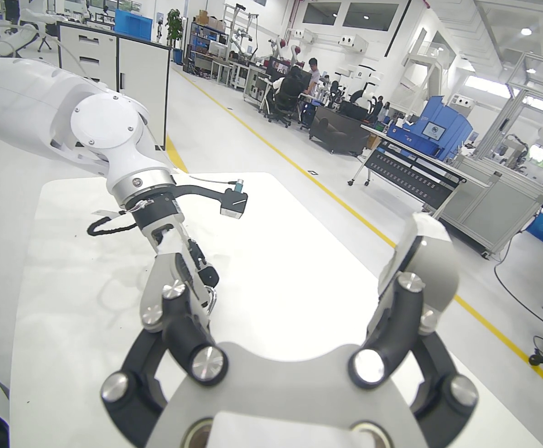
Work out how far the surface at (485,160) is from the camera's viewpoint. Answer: From where the picture was taken, the surface at (485,160) is about 2084 mm away.
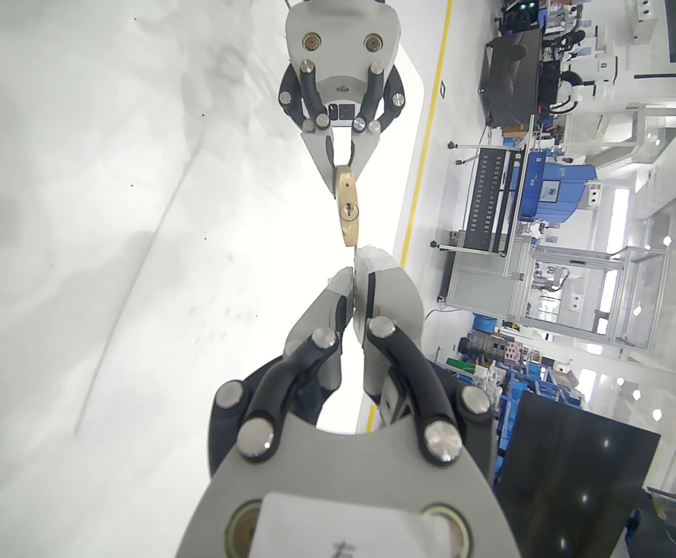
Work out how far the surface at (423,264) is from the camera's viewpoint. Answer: From where the picture was taken, the surface at (423,264) is about 2536 mm away.
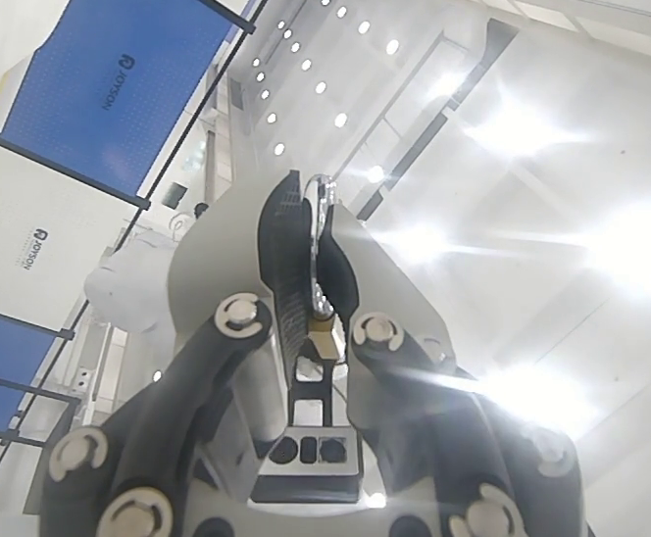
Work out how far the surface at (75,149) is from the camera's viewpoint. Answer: From where the picture was taken, the surface at (75,149) is about 3303 mm away.
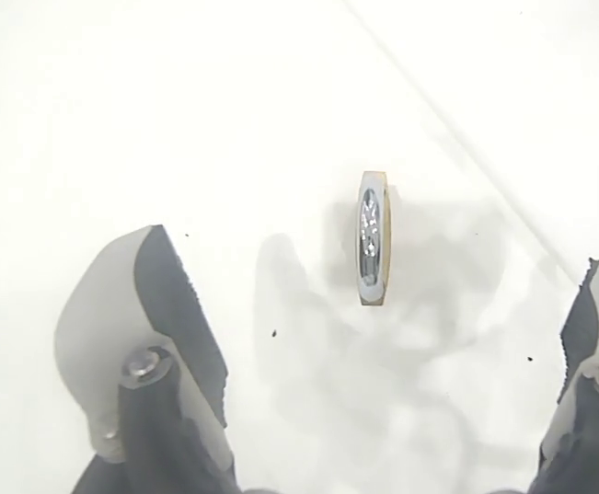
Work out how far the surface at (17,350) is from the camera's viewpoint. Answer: From where the picture was taken, the surface at (17,350) is about 202 mm away.
